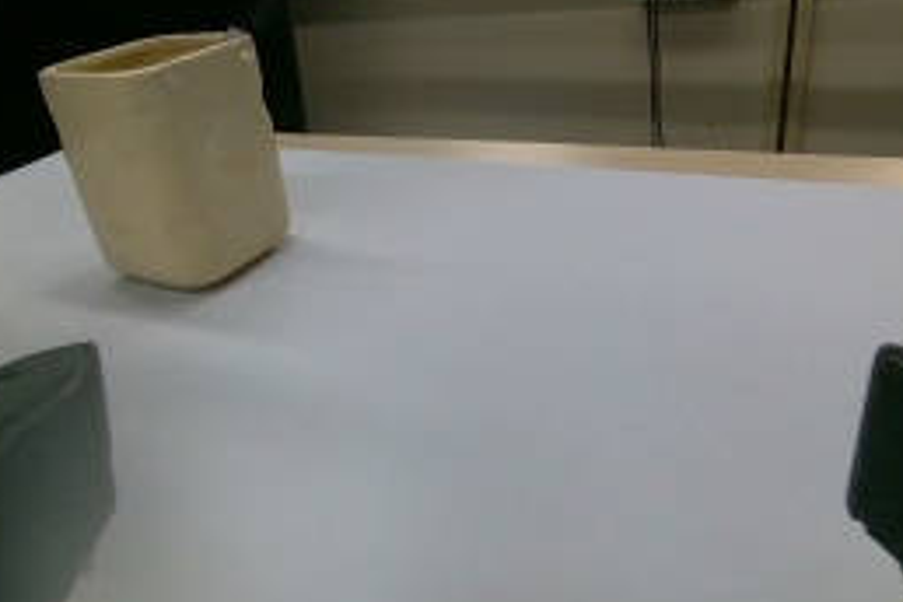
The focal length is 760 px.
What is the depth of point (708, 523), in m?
0.205
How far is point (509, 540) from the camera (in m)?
0.210
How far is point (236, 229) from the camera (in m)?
0.374
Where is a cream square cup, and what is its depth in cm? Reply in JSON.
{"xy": [155, 99], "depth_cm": 32.5}
